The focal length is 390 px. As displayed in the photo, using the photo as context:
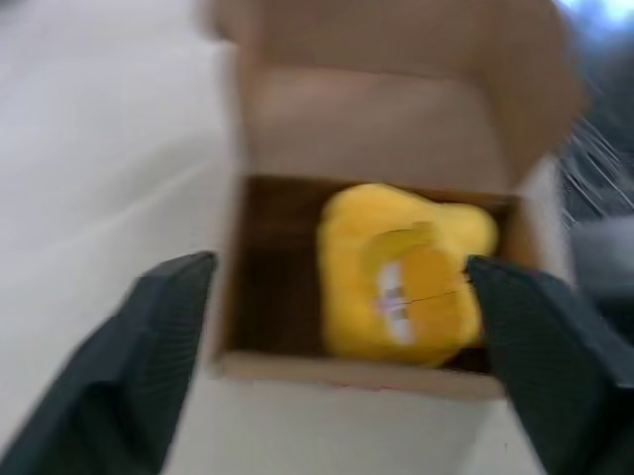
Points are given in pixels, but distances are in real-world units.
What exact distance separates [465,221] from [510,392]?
109 millimetres

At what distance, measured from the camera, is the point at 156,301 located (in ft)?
0.224

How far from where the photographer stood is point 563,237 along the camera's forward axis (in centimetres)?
23.2

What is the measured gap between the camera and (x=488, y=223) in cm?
18.9

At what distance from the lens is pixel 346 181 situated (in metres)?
0.192

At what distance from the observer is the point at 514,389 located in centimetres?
7.8

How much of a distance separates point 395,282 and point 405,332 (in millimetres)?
21

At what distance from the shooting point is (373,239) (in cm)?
16.9

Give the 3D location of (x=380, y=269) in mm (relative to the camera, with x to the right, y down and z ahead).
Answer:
(27, 13, 166)

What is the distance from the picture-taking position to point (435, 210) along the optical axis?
176 mm

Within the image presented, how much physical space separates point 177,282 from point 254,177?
0.123m

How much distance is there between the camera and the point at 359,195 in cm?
17.7

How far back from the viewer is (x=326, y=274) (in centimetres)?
17.5

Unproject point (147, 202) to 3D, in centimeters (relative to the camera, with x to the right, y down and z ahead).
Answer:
(-10.3, -2.2, 23.7)

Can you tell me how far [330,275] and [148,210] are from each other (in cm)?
12.9

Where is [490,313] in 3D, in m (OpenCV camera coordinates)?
(0.039, 0.017, 0.088)
